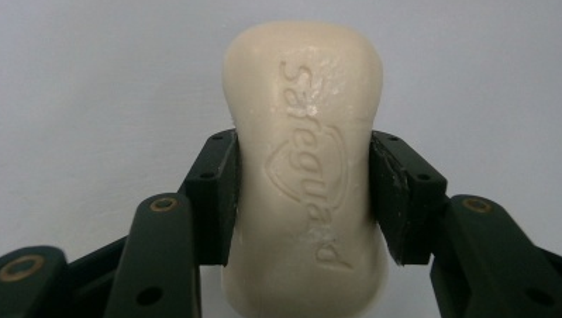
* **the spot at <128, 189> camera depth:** 13.0 centimeters
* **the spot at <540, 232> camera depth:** 14.8 centimeters
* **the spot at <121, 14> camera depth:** 14.1 centimeters
